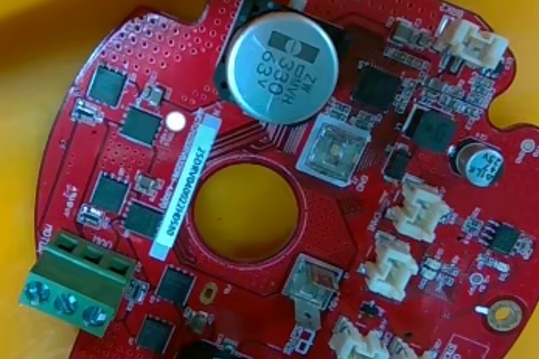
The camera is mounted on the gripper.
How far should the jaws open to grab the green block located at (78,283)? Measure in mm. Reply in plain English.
I'd put it at 15mm.
